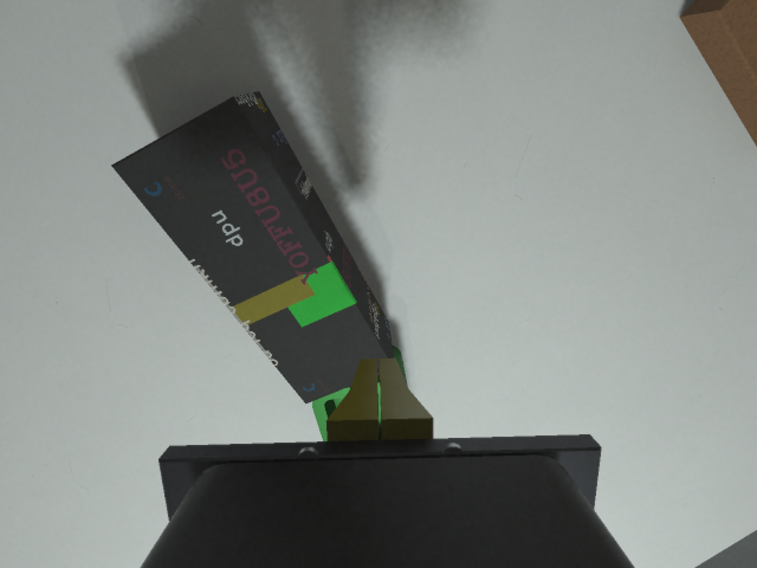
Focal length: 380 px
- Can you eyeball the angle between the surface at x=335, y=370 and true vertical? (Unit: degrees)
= 90
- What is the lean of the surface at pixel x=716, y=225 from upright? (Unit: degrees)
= 90
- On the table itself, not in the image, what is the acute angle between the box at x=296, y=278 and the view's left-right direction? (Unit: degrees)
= 65
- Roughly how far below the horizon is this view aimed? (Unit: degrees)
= 61
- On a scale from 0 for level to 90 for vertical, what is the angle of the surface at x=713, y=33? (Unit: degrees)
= 90
